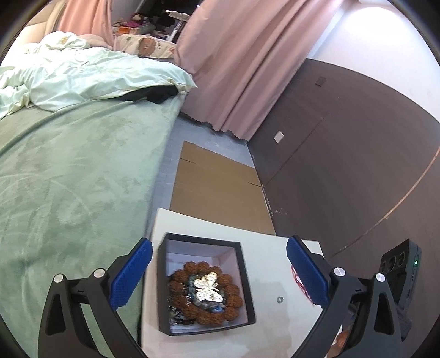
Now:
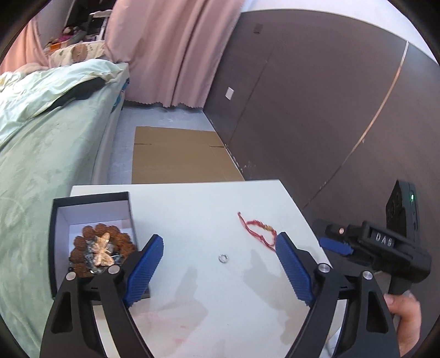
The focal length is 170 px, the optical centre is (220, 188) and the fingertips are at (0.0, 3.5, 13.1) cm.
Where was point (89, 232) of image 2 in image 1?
[193, 268]
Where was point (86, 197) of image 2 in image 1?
[203, 239]
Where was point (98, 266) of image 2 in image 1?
[204, 300]
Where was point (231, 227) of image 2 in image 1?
[284, 276]
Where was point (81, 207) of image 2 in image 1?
[191, 244]
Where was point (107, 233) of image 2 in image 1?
[214, 273]
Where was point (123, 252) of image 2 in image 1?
[228, 291]
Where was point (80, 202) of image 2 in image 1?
[193, 241]
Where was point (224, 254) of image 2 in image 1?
[280, 296]
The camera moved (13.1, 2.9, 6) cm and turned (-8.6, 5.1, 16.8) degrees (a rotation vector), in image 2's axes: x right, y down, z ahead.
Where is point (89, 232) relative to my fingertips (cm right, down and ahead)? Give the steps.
Match in image 1: (193, 268)
Lens distortion: too large to triangulate
Depth ≈ 15.3 cm
Right of the camera ≈ -15.6 cm
Down from the camera ≈ 5.3 cm
Offset = (right, down, depth) - fingertips = (-15.6, 5.3, 15.3) - (0.0, 3.5, 13.1) = (-15.6, 1.8, 2.2) cm
Between the fingers? no
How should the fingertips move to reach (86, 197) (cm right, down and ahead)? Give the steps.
Match in image 1: (203, 239)
Lens distortion: too large to triangulate
Depth ≈ 15.5 cm
Right of the camera ≈ -16.0 cm
Down from the camera ≈ 1.0 cm
Offset = (right, down, depth) - fingertips = (-16.0, 1.0, 15.5) - (0.0, 3.5, 13.1) = (-16.0, -2.5, 2.4) cm
Between the fingers? no
